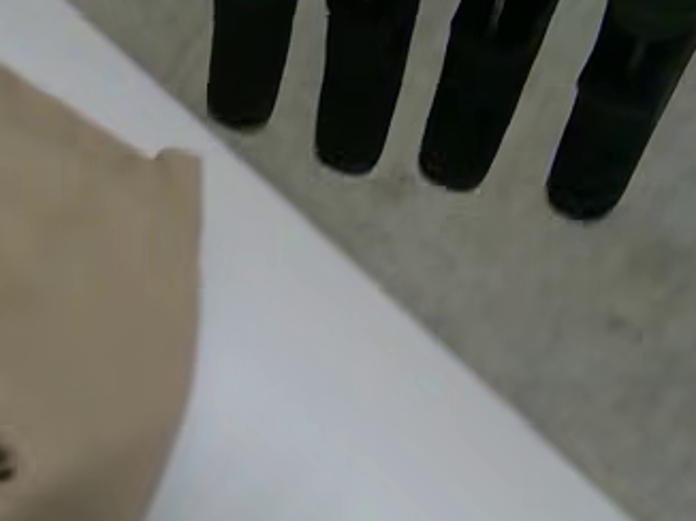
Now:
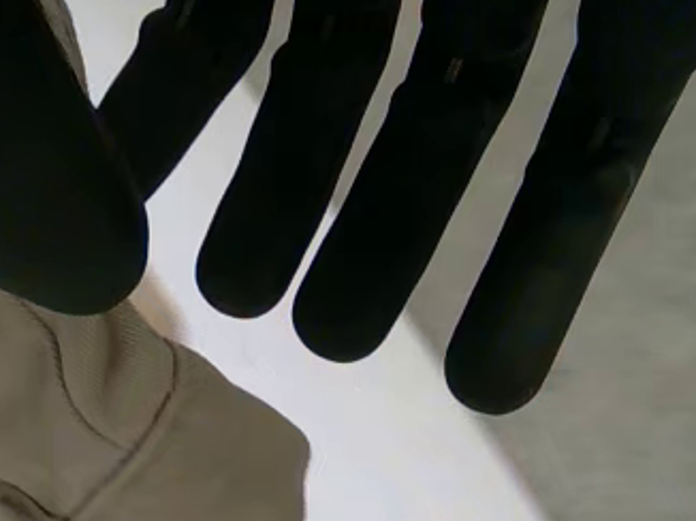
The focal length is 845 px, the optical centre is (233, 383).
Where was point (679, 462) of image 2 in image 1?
[532, 234]
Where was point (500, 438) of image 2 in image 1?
[363, 257]
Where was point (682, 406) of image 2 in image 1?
[522, 180]
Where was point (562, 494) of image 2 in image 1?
[433, 296]
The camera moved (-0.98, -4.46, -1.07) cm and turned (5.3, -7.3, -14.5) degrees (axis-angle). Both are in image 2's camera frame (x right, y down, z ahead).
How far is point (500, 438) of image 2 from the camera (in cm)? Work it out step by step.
In image 1: (363, 257)
Lens distortion: small
With the camera's turn undone = (363, 257) rotated by (-5.3, 7.3, 14.5) degrees = (492, 384)
Disparity in y = 384 − 438 = -54 px
Pixels from centre = 384 − 383 = 1 px
Depth = (focal length × move down − pixels from centre × move ahead) / disparity = (845 × (-4.46) − 1 × (-1.07)) / (-54) = (-3768.7 − (-1.07)) / (-54) = -3767.63 / (-54) = 69.8 cm
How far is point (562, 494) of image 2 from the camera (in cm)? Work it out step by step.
In image 1: (433, 296)
Lens distortion: small
With the camera's turn undone = (433, 296) rotated by (-5.3, 7.3, 14.5) degrees = (555, 440)
Disparity in y = 440 − 494 = -54 px
Pixels from centre = 440 − 383 = 57 px
Depth = (focal length × move down − pixels from centre × move ahead) / disparity = (845 × (-4.46) − 57 × (-1.07)) / (-54) = (-3768.7 − (-60.99)) / (-54) = -3707.71 / (-54) = 68.7 cm
